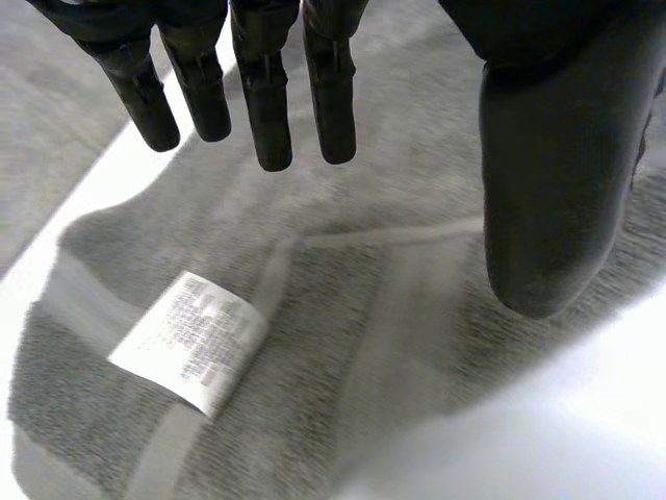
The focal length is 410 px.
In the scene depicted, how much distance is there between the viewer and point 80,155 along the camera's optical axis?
57.5 centimetres

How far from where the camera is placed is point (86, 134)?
0.580 m

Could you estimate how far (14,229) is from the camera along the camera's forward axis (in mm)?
520

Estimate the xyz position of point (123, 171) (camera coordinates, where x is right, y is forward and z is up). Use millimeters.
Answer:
(-258, 498, 101)

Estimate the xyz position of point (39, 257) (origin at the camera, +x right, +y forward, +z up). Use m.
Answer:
(-0.351, 0.482, -0.005)

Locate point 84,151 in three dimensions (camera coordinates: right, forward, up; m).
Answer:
(-0.356, 0.578, 0.146)

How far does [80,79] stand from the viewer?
570mm

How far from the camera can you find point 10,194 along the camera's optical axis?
0.516m

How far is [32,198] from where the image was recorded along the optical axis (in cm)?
53.3

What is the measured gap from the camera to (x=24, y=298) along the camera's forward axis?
43.4cm

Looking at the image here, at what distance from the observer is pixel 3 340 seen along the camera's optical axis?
0.399 metres

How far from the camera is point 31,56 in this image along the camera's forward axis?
52.6 centimetres
